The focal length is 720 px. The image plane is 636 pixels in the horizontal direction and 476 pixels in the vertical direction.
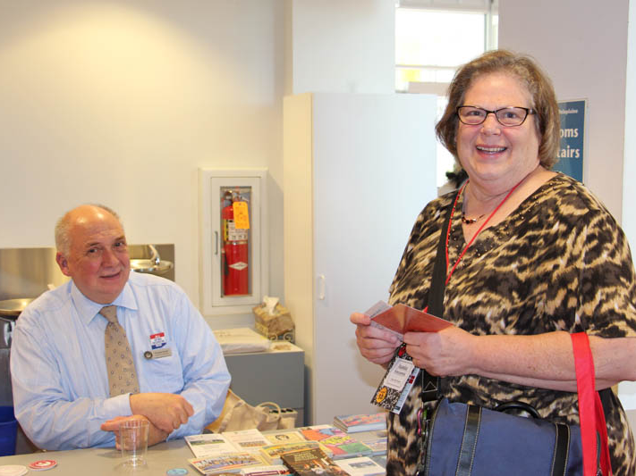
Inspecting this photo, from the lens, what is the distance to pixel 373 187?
4444 mm

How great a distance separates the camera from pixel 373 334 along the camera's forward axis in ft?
5.48

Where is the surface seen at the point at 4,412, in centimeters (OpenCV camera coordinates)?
(-136, 76, 311)

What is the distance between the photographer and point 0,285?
14.3ft

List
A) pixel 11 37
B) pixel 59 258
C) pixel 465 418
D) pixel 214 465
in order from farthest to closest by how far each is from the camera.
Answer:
pixel 11 37 > pixel 59 258 > pixel 214 465 > pixel 465 418

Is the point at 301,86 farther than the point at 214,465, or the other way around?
the point at 301,86

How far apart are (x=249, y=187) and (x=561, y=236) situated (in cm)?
357

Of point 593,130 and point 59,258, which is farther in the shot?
point 59,258

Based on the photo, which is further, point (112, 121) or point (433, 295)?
point (112, 121)

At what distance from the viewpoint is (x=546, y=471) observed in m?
1.35

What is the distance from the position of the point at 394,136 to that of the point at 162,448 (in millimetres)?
2763

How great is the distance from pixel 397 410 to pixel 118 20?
3.77m

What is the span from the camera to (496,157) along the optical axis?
5.28 ft

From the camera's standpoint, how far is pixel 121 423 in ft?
7.08

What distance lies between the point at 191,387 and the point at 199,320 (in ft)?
0.89

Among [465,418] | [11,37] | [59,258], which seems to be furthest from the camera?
[11,37]

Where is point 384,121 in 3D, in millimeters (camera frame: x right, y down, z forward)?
(410, -726, 4441)

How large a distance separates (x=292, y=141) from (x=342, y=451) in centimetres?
282

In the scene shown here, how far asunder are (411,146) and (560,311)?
3.16 metres

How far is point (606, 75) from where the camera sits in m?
2.16

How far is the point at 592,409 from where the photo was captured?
1.37 metres

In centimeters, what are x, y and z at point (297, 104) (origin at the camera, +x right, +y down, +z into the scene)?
(-13, -85, 455)

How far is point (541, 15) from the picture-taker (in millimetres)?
2454
